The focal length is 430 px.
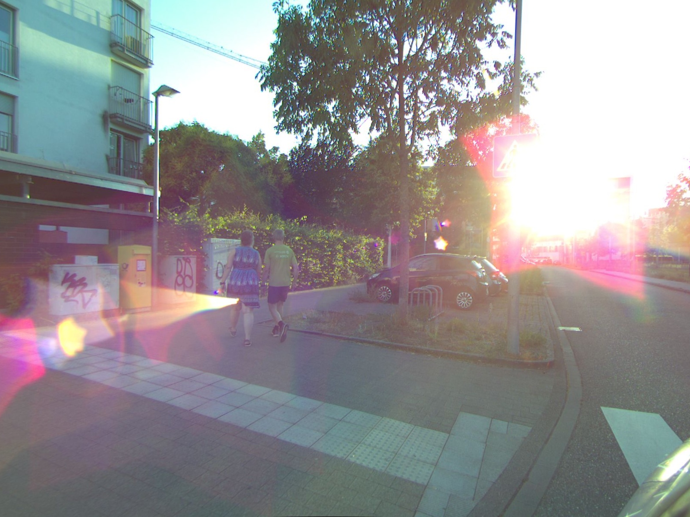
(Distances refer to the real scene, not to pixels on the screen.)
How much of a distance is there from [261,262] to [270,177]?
11.3 metres

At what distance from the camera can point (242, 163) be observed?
700 inches

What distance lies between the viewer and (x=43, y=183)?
7.81m

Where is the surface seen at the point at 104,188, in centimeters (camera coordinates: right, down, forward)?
(-486, -135, 844)

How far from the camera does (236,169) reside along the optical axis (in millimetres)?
16185

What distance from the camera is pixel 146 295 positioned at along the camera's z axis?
337 inches

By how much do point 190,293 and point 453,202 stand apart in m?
12.7

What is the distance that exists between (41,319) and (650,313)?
13.9m

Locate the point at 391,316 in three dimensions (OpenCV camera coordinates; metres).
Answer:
(0.93, 1.12, 8.65)

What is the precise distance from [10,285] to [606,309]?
14121 millimetres

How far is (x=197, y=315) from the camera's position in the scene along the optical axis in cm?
830

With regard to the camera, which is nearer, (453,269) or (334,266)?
(453,269)

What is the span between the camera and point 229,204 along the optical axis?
16536mm

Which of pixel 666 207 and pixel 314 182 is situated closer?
pixel 314 182

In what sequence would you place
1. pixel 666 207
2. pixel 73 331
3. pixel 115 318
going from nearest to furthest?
pixel 73 331 < pixel 115 318 < pixel 666 207

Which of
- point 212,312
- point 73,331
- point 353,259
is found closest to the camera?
point 73,331

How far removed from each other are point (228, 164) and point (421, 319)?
34.6ft

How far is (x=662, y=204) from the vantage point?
26.8 m

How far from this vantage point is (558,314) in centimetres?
1164

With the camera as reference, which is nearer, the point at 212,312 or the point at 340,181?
the point at 212,312

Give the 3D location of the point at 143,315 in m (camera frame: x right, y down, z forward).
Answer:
(-3.82, 1.04, 8.00)

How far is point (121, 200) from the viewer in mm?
9525

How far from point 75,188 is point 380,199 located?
2452cm
